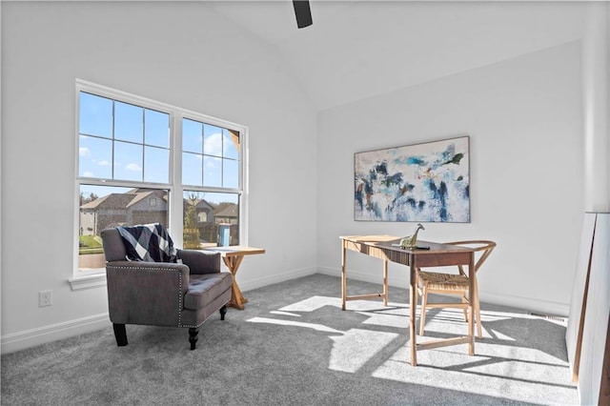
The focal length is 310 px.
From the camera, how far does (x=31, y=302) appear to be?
2420 mm

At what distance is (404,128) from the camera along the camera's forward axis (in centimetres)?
426

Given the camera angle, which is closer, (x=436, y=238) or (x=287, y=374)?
(x=287, y=374)

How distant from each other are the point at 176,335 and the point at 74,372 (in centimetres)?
70

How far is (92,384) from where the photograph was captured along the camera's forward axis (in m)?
1.87

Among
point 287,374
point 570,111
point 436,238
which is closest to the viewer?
point 287,374

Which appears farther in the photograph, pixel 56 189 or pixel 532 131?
pixel 532 131

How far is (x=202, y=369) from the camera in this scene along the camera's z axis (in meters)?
2.05

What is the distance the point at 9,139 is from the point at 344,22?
11.8 ft

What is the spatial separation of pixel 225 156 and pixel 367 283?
2600 millimetres

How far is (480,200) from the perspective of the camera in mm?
3631

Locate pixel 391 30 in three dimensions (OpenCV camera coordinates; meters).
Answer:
(1.04, -2.08, 3.77)

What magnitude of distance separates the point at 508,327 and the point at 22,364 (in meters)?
3.78

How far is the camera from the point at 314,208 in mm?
5137

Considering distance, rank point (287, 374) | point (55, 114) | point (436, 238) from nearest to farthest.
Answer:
point (287, 374), point (55, 114), point (436, 238)

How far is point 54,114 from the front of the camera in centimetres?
255

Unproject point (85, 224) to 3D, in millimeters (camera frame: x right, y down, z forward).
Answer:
(-1963, 192, 2803)

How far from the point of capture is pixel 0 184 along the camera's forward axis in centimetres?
226

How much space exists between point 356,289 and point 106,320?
278 cm

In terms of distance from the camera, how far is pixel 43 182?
2.49 metres

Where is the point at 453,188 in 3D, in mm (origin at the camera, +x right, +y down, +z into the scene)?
(1792, -179, 3793)

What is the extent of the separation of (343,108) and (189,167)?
2559 mm

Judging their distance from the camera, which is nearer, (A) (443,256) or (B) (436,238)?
(A) (443,256)
